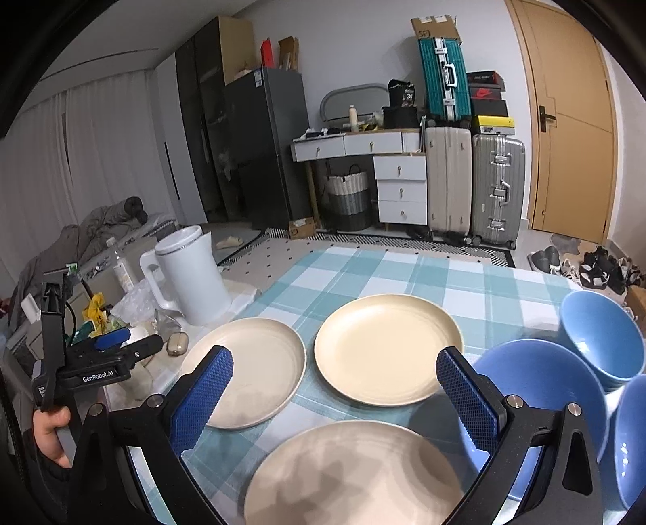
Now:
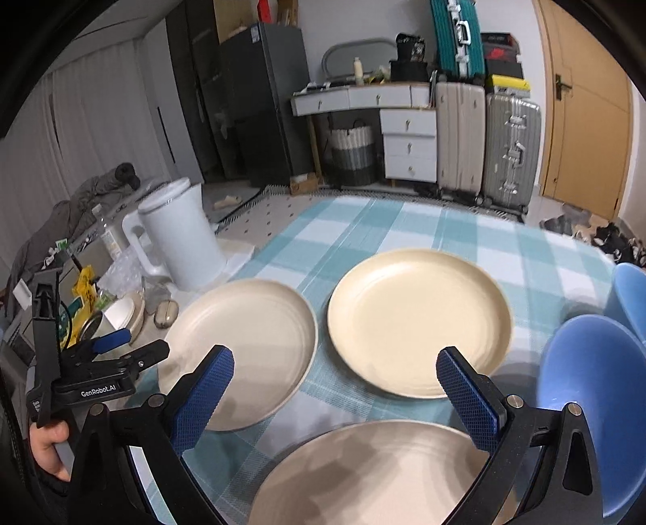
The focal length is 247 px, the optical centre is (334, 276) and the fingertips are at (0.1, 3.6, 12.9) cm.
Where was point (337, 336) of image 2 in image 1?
[322, 361]
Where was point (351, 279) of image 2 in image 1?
[335, 317]
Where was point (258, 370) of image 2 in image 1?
[254, 385]
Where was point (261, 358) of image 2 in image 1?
[258, 376]
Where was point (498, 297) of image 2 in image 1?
[455, 330]
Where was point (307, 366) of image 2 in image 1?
[297, 383]
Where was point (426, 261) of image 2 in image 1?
[398, 303]
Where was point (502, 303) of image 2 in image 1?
[458, 337]
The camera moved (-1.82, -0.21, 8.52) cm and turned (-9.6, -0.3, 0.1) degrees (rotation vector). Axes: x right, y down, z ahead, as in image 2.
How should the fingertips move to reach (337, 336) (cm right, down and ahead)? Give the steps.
Same point in image 1: (322, 361)
Lens distortion: too large to triangulate
Depth by eye ≈ 25.3 cm
Right of the camera = (x - centre x) * depth / focal length = (337 - 334) * 25.3 / 247 = 0.3 cm
Down from the camera = (y - centre y) * depth / focal length = (336 - 276) * 25.3 / 247 = 6.1 cm
Offset = (right, down, depth) - fingertips = (0.3, 6.1, 25.3) - (0.1, 3.6, 12.9) = (0.2, 2.5, 12.4) cm
Would closing now pinch that exact spot? no
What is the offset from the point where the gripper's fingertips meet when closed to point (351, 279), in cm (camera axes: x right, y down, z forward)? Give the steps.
Same point in image 1: (335, 317)
Lens distortion: small
Without the rotation = (335, 317) rotated by (9.6, 0.3, -0.1) degrees = (336, 275)
Parallax in x = 336 - 351 = -15 px
Pixels from centre = 336 - 334 = 2 px
Depth = (focal length * move right - pixels from centre * move ahead) / parallax = (247 * (-1.82) - 2 * 8.52) / (-15) = (-449.54 - 17.04) / (-15) = -466.58 / (-15) = 31.1 cm
Right of the camera = (x - centre x) * depth / focal length = (351 - 334) * 31.1 / 247 = 2.1 cm
Down from the camera = (y - centre y) * depth / focal length = (279 - 276) * 31.1 / 247 = 0.4 cm
Offset = (right, down, depth) - fingertips = (2.1, 0.4, 31.1) - (0.1, 3.6, 12.9) = (2.0, -3.2, 18.2) cm
Would closing now pinch that exact spot? no
